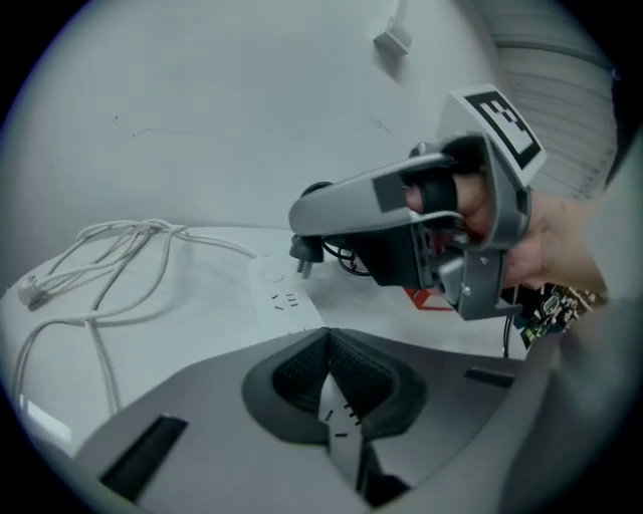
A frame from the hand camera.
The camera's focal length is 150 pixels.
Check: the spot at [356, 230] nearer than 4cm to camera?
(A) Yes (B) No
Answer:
(B) No
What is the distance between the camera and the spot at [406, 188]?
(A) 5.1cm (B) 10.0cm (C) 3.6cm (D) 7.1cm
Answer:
(D) 7.1cm
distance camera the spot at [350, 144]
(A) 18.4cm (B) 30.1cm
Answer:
(B) 30.1cm
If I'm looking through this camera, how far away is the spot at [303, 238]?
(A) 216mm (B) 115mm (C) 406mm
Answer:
(B) 115mm
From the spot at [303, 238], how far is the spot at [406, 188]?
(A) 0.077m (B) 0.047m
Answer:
(A) 0.077m
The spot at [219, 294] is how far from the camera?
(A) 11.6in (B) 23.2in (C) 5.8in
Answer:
(C) 5.8in
